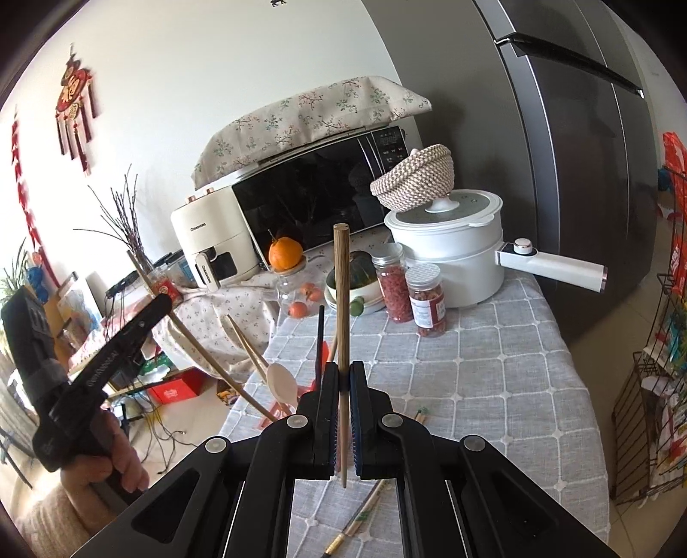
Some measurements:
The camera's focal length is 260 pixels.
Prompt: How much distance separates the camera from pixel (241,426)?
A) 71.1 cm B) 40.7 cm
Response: B

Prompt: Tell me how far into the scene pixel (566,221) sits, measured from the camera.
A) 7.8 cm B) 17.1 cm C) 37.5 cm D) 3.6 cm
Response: C

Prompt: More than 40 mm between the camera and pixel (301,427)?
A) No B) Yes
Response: B

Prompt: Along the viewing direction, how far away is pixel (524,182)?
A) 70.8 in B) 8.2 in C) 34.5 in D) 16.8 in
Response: D

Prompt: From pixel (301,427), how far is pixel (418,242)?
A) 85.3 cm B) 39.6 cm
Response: B

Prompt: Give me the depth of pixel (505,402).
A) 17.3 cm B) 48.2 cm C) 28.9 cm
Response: C

